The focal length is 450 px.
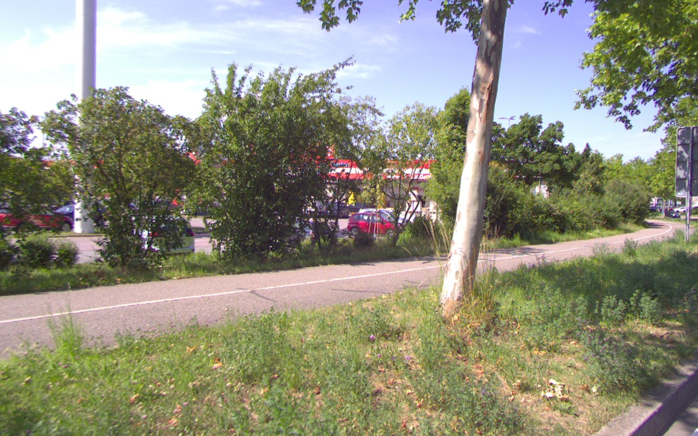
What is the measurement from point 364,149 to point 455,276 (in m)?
7.33

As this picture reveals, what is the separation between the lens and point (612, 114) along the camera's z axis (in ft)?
57.4

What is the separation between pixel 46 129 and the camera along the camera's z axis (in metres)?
9.36

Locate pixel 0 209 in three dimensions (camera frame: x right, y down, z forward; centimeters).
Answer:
(-639, -15, 824)

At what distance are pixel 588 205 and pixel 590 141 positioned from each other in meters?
39.2

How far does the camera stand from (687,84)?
55.2ft

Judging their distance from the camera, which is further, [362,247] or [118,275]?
[362,247]

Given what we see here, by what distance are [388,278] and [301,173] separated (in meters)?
4.40

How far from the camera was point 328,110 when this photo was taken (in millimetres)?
11458

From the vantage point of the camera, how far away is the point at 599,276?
8617 millimetres

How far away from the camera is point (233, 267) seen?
32.2 feet

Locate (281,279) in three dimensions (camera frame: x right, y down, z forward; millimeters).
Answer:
(-1311, 1143, 8785)

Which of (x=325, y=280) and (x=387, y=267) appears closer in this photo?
(x=325, y=280)

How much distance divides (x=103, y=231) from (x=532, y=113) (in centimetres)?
3442

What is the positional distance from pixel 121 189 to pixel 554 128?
104 ft

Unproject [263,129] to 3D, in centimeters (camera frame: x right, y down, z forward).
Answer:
(-225, -223, 1182)

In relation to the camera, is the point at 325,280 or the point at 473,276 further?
the point at 473,276

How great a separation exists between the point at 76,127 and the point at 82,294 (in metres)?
3.83

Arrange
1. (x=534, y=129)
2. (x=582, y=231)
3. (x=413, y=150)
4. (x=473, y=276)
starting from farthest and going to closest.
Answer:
(x=534, y=129)
(x=582, y=231)
(x=413, y=150)
(x=473, y=276)

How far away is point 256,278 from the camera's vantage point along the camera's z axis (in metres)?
8.80

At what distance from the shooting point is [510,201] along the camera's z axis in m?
19.3

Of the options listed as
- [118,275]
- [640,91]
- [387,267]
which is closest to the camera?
[118,275]

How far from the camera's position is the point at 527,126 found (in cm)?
3541
